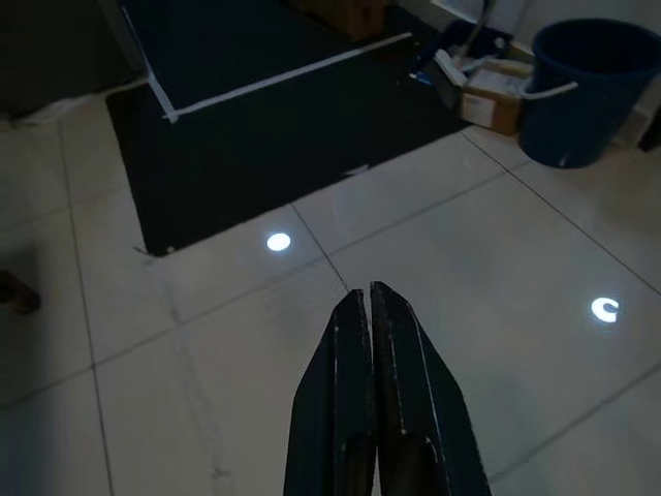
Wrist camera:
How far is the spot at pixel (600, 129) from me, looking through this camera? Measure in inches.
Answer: 38.4
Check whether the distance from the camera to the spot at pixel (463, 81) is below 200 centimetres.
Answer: Yes.
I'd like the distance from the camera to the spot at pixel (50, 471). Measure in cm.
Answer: 77.9
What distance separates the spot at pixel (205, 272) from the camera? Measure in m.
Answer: 0.997
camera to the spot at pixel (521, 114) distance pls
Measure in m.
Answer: 1.137
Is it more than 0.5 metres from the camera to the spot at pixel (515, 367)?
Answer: Yes.
